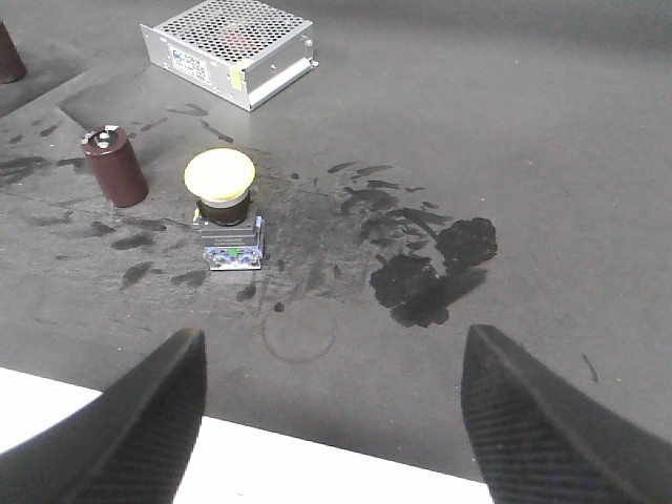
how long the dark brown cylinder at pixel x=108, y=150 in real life 56 millimetres or so.
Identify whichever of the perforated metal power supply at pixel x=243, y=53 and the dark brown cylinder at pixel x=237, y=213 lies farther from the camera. The perforated metal power supply is the more distant one.
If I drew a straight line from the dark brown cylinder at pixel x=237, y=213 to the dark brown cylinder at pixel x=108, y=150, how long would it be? Best guess: 105 millimetres.
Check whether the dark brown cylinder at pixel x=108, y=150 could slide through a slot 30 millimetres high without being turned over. no
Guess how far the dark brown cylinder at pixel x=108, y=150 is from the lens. 339 millimetres or so.
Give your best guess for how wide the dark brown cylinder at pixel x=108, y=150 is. 30 millimetres, roughly.
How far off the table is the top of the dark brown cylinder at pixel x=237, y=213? Its top is 57 millimetres up.
